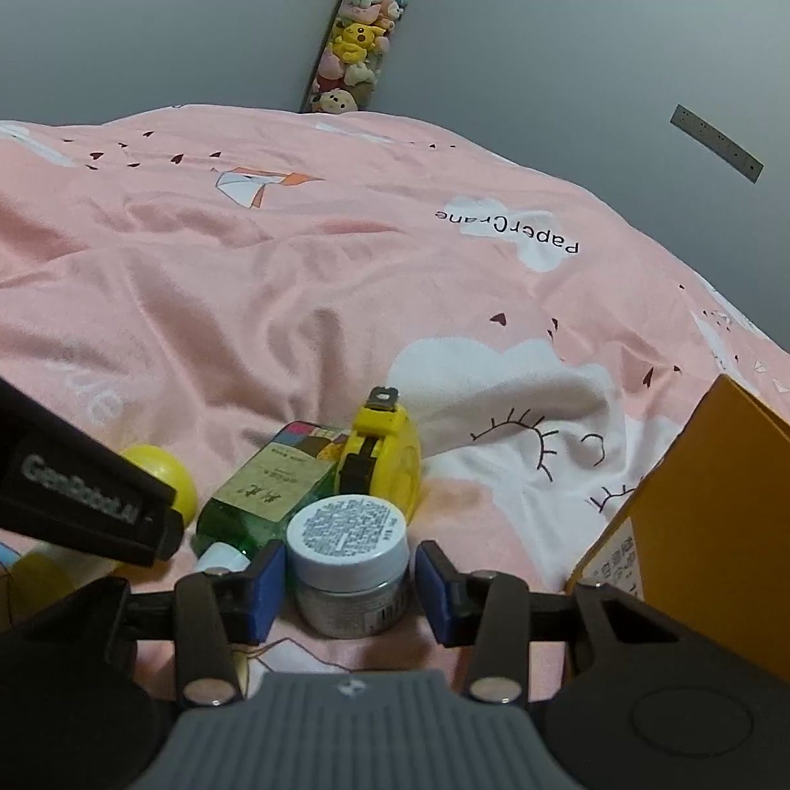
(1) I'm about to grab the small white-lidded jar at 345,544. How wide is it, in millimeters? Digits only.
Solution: 32
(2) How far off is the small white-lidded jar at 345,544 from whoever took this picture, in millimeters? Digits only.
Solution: 132
